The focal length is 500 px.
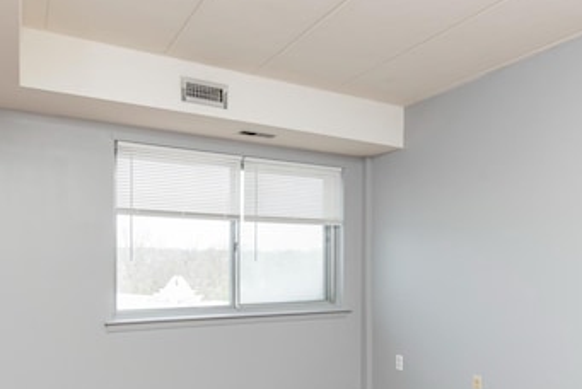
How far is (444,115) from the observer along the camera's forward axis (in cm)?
363

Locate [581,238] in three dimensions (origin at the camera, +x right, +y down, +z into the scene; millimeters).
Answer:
(1576, 239, 2637)

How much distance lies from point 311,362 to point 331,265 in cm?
85

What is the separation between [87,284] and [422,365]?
7.94 ft

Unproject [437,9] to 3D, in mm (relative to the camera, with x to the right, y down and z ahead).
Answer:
(719, -888, 2504)

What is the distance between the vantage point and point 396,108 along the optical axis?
399cm

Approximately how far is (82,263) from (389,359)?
7.94 feet

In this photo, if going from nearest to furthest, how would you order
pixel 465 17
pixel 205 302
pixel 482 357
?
pixel 465 17 < pixel 482 357 < pixel 205 302

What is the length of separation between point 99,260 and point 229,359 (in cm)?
117

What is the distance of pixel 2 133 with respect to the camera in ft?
10.3

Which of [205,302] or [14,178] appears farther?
[205,302]

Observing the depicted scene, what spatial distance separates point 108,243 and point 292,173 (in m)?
1.52

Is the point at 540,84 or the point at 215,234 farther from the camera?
the point at 215,234

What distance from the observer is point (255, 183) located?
394 centimetres

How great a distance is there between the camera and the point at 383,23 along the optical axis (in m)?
2.67

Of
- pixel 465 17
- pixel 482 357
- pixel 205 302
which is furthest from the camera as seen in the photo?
pixel 205 302

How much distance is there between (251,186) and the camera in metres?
3.93

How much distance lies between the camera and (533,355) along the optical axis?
9.25ft

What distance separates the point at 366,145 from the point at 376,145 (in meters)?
0.08

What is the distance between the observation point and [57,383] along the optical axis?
3.11 meters

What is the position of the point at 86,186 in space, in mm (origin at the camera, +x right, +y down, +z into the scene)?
(-1314, -36, 3333)

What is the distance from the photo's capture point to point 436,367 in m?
3.49
